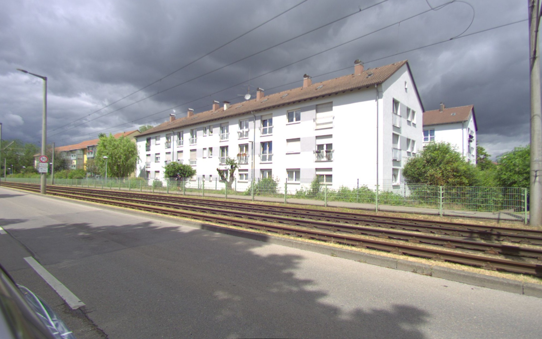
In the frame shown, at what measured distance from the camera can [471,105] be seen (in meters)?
46.8

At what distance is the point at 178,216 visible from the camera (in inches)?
444

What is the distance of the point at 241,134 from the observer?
31.8m

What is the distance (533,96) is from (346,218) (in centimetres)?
703

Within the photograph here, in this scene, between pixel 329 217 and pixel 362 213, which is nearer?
pixel 329 217

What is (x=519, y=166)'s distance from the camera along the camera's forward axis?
42.3 feet

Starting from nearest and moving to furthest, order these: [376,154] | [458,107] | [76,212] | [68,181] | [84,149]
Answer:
[76,212] < [376,154] < [68,181] < [458,107] < [84,149]

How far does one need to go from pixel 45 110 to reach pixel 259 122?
18.8 meters

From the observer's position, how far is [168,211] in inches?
476

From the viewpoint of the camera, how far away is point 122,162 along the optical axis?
143 feet

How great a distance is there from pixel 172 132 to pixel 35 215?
31825 mm

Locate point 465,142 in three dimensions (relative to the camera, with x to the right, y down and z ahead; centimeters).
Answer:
(3021, -380, 4292)

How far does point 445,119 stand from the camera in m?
45.4

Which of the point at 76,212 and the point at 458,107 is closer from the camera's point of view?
the point at 76,212

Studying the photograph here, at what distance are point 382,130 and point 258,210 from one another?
1288cm

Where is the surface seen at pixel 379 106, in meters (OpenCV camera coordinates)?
(8.43, -4.54, 21.03)

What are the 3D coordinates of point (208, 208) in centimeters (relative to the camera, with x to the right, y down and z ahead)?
(-307, 203, 1480)

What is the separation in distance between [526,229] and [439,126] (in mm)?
43208

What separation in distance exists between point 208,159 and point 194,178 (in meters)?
3.98

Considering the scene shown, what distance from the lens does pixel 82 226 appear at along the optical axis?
27.5 ft

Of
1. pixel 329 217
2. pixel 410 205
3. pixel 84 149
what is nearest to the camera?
pixel 329 217

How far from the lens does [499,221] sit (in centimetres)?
961

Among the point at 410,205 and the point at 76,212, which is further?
the point at 410,205
